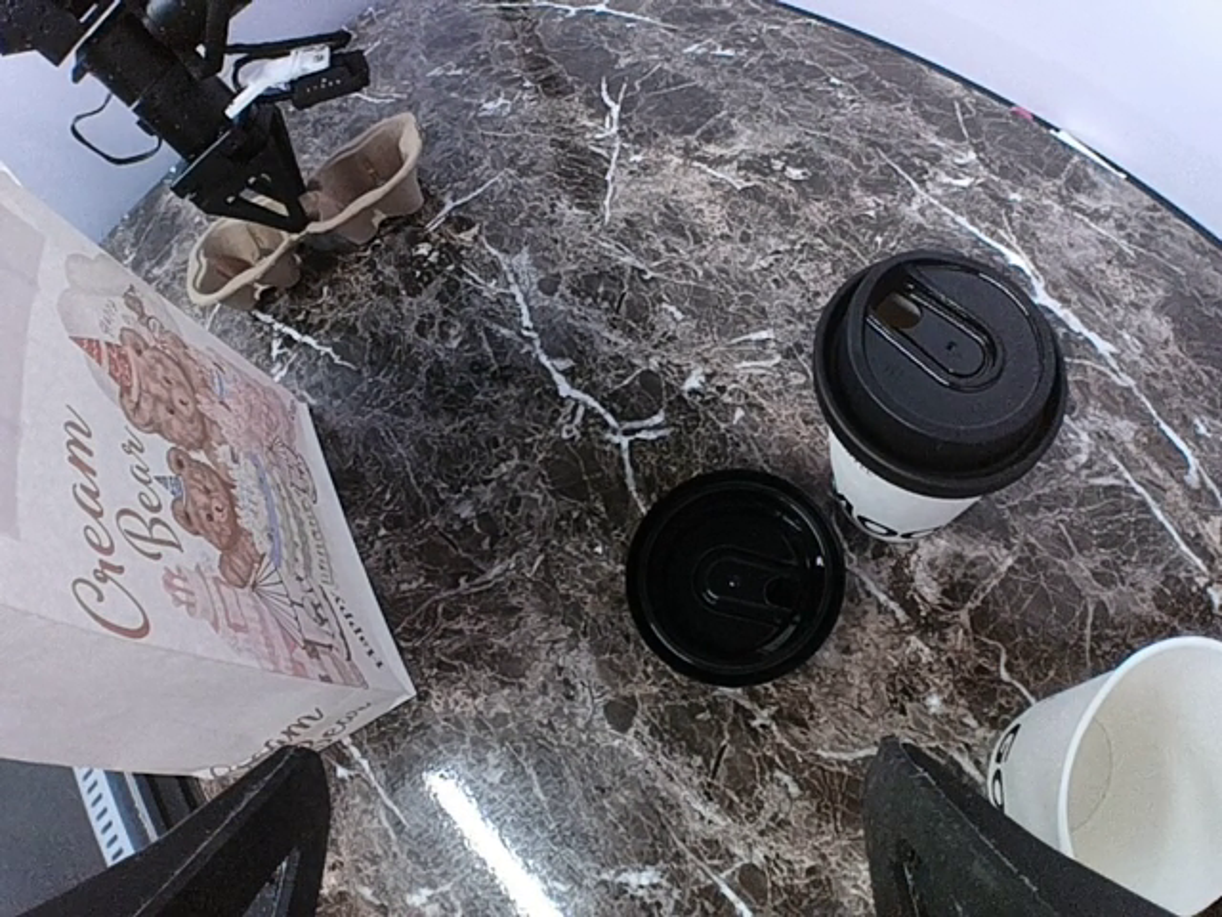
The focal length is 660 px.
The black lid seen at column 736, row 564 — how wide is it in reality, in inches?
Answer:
3.5 inches
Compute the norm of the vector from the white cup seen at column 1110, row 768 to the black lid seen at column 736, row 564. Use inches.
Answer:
8.0 inches
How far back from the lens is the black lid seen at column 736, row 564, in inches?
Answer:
10.8 inches
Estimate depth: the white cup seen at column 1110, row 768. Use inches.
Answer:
8.0 inches
